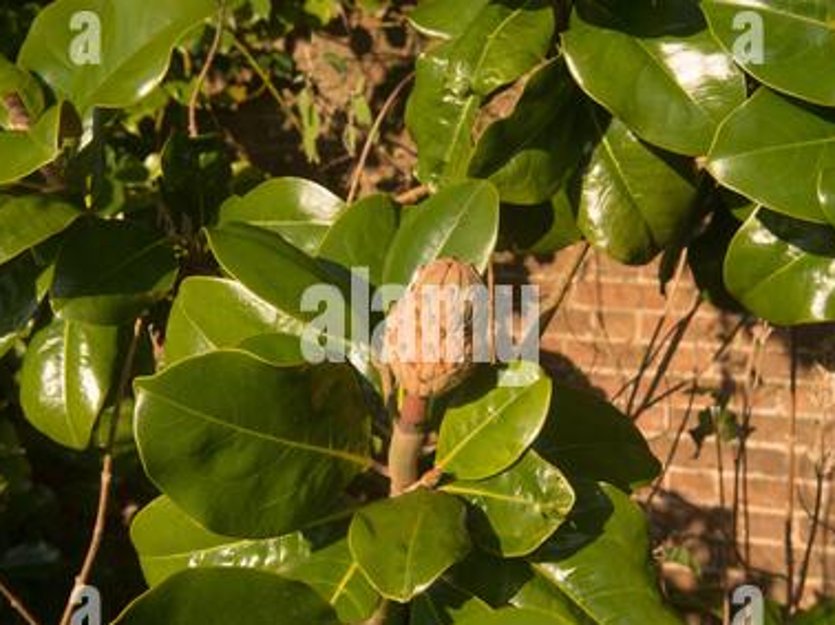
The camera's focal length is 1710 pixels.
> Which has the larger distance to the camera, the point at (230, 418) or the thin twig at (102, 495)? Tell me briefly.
I'd go with the thin twig at (102, 495).
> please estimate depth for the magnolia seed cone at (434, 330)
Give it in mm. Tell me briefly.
About 975 mm from the camera.
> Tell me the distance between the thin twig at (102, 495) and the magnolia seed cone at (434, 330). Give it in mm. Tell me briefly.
About 504 mm, straight-line.
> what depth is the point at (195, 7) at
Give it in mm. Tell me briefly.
1181 mm, roughly.
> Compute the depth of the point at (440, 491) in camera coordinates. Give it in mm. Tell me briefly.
That's 1075 mm.
